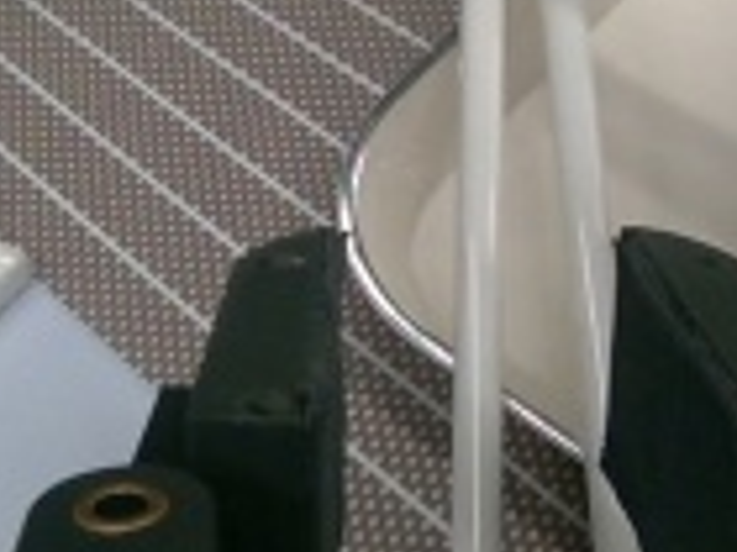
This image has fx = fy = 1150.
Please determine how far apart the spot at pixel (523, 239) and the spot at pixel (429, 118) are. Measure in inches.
0.9in
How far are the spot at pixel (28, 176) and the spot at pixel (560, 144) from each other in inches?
3.6in
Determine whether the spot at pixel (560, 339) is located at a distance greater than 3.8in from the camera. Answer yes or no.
yes
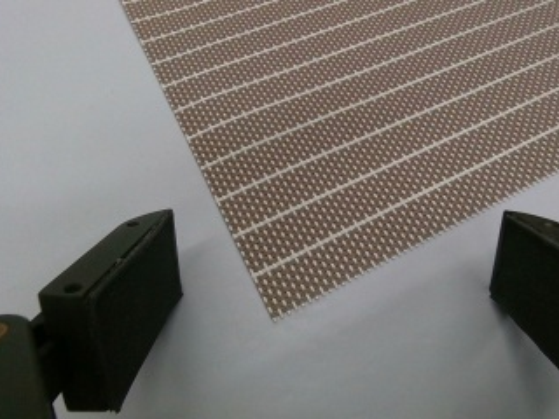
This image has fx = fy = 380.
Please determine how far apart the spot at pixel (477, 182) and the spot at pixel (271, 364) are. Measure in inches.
3.1in
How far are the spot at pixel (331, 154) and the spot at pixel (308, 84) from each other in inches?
1.2in
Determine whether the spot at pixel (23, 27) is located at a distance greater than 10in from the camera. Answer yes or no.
no
